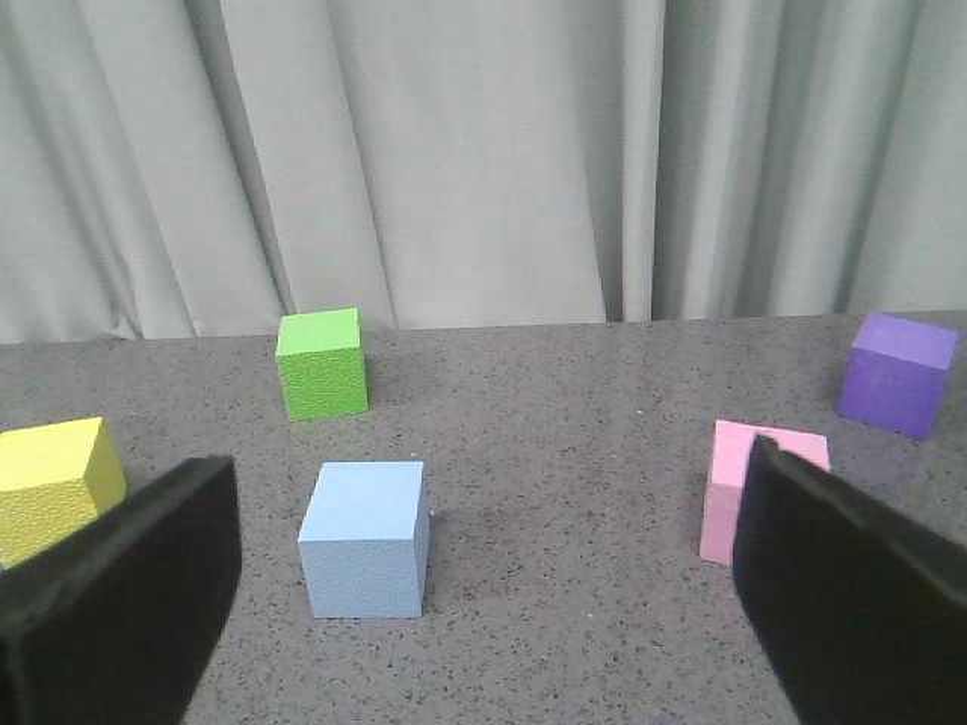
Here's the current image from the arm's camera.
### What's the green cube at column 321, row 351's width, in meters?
0.061 meters

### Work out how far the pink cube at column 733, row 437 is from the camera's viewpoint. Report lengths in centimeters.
44.2 centimeters

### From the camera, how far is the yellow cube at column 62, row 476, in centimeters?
43.2 centimeters

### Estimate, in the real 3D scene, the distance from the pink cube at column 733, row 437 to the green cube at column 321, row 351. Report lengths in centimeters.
29.1 centimeters

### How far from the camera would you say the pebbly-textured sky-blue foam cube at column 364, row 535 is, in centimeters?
38.3 centimeters

